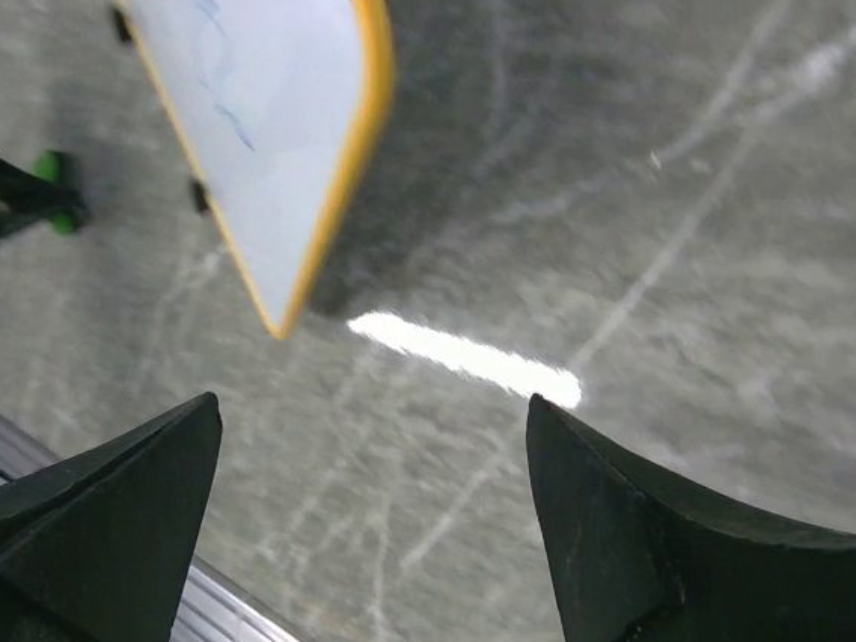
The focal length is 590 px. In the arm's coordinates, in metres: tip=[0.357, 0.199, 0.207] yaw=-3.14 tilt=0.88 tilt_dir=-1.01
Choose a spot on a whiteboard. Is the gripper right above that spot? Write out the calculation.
Whiteboard: at (270, 68)
Where the gripper would land: (587, 319)
Gap right in the picture ≈ -0.074 m
Gap up in the picture ≈ 0.101 m
Picture right, in the arm's axes = (cos(yaw), sin(yaw)) = (cos(-3.14), sin(-3.14)) = (-1.000, -0.002)
Picture up, in the arm's axes = (-sin(yaw), cos(yaw)) = (0.002, -1.000)
Move = gap right × picture right + gap up × picture up = -0.074 × (-1.000, -0.002) + 0.101 × (0.002, -1.000) = (0.074, -0.101) m
New position = tip + move = (0.357, 0.199) + (0.074, -0.101) = (0.431, 0.098) m
Distance to move = √(0.074² + (-0.101)²) = 0.125 m
Lined up (within 0.02 m)? 0.125 ≥ 0.02, so no
